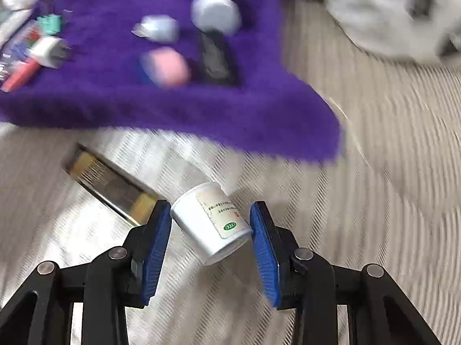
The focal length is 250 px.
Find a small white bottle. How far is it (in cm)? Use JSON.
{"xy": [212, 222], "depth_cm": 10.2}
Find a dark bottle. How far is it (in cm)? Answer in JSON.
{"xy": [111, 178], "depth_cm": 14.2}
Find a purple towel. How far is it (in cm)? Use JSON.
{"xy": [127, 113], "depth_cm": 15.0}
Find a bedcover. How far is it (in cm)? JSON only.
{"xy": [405, 192], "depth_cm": 12.7}
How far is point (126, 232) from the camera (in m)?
0.134
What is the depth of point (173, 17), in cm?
22.4
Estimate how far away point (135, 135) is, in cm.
16.6
